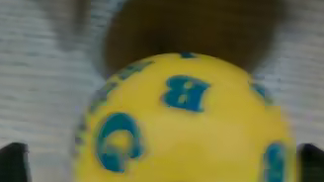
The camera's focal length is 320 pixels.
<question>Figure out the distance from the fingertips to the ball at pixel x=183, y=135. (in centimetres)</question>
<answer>2.8</answer>
